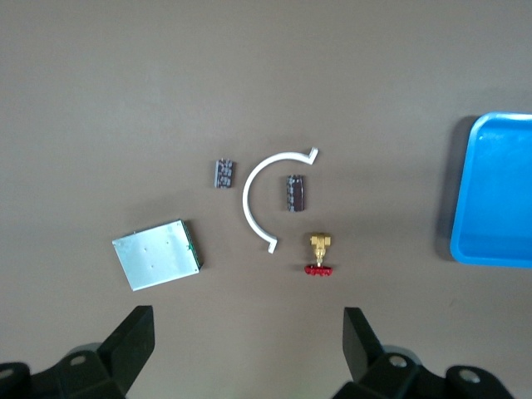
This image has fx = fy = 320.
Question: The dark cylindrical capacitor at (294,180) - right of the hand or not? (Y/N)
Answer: Y

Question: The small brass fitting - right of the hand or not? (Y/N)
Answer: Y

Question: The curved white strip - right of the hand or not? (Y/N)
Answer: Y

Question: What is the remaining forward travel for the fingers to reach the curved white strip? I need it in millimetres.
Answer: 390

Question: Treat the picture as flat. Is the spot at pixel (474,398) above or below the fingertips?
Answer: below

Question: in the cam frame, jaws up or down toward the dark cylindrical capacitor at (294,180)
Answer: up

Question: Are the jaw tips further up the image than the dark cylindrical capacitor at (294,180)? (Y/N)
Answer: N

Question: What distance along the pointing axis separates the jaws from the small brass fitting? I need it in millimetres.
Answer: 405

